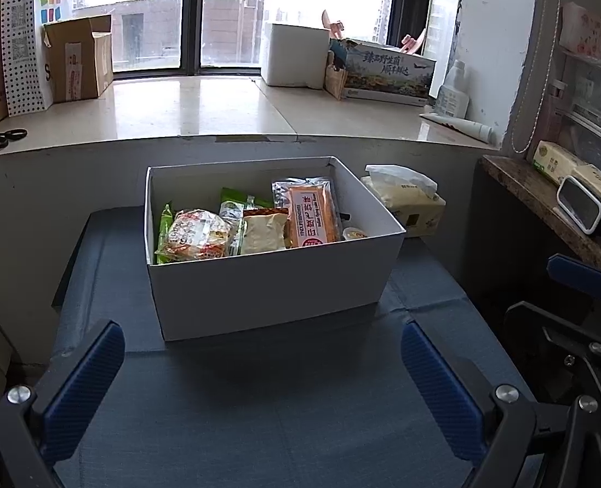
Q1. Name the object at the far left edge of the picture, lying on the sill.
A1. It is a pair of black-handled scissors.

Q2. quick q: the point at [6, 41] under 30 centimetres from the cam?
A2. No

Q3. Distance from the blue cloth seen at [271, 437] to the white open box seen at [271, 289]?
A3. 15.6 centimetres

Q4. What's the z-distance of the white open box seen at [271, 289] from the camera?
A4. 35.6 centimetres

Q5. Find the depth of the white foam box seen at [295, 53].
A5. 80.4 centimetres

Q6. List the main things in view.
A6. Open white box, packaged snacks, tissue packs, cardboard box, white foam box, printed carton, white bottle, scissors, windows, blue cloth, gripper fingers

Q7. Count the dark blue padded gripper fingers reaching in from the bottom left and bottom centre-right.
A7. Two

